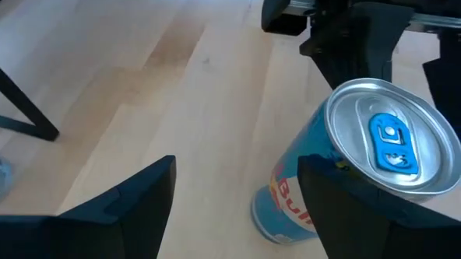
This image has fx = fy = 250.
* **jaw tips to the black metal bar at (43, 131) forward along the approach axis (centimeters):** 11.2
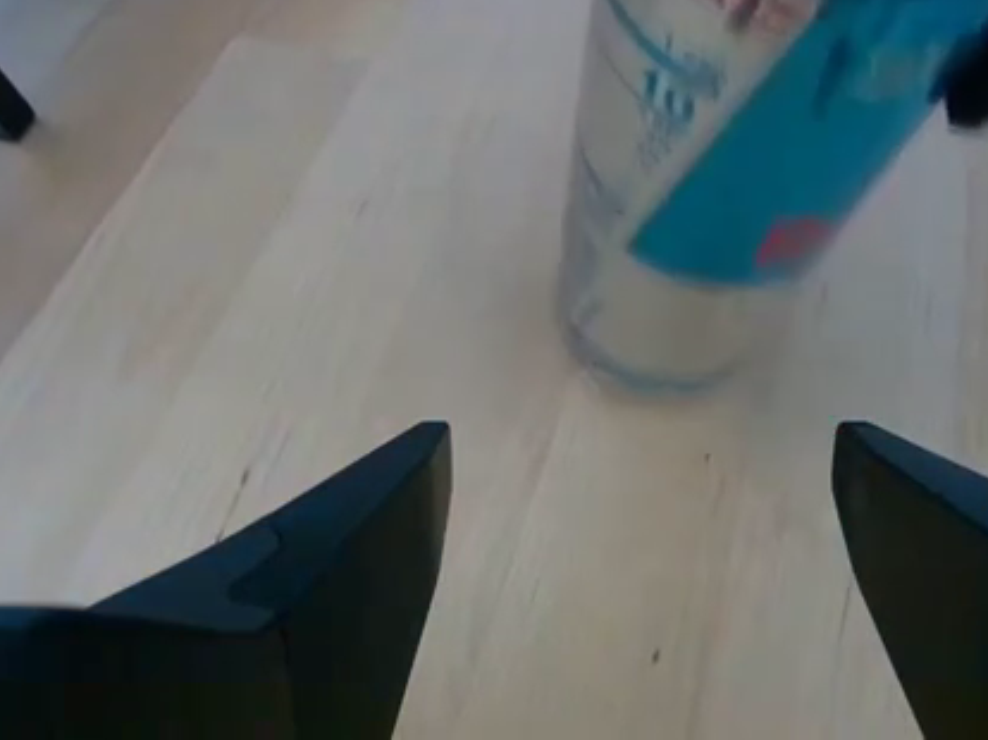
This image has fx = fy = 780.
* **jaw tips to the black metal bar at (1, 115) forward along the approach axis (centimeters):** 12.8
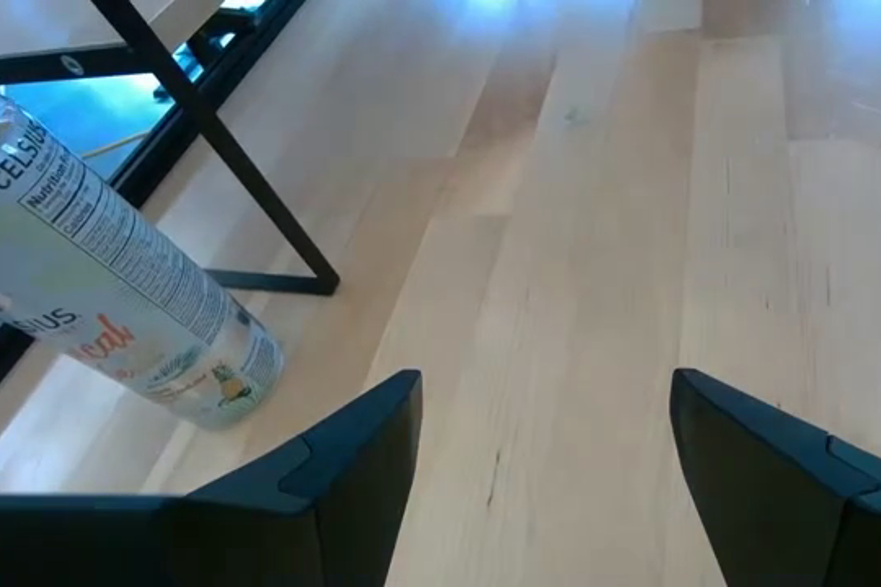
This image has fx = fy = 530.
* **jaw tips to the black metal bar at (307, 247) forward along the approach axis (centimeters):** 15.9
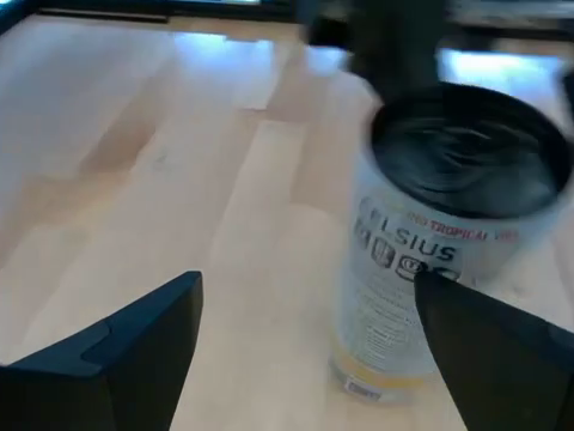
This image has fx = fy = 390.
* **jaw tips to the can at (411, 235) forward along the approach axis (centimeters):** 0.7
